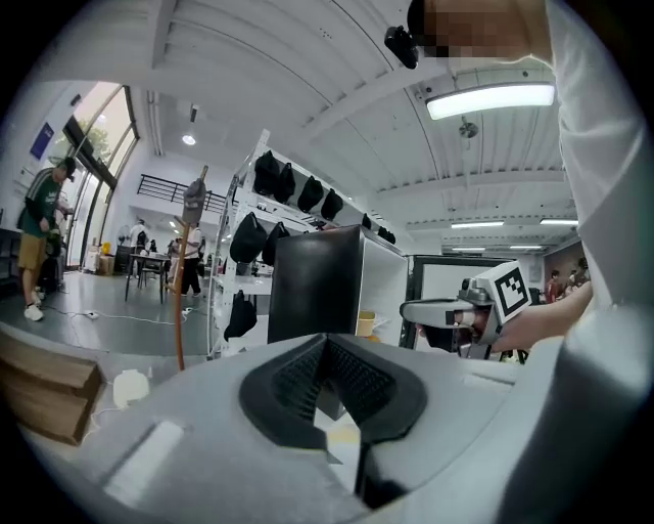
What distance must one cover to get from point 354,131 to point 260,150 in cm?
150.7

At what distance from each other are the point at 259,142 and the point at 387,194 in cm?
283.2

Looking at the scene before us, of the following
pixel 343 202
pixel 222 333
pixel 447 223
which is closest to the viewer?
pixel 222 333

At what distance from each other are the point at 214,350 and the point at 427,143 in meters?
3.224

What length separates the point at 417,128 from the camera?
1370 millimetres

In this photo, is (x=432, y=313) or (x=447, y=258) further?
(x=447, y=258)

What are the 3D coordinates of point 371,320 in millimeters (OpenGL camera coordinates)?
(115, -158, -370)

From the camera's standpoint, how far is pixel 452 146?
144.3 centimetres

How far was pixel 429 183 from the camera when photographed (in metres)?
2.341

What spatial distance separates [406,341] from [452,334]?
42.0 centimetres

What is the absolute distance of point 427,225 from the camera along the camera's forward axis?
3.987 meters

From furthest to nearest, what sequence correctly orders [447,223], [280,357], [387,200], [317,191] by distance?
[447,223] → [387,200] → [317,191] → [280,357]

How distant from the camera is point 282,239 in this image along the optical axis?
51.2 cm

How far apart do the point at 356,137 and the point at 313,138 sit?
57.3cm

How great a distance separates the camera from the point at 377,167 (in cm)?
229.6

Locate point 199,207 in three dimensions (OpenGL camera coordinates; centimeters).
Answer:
(-74.1, 30.4, -73.0)

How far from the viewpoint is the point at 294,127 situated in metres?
1.596

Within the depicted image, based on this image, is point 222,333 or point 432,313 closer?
point 432,313

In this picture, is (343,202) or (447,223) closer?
(343,202)

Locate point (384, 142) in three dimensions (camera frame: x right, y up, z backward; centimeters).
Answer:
(79.6, 159.0, -174.2)

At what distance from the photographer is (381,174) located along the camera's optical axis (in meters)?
2.474

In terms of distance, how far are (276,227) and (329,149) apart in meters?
1.892

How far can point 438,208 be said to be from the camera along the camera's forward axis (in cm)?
311.9
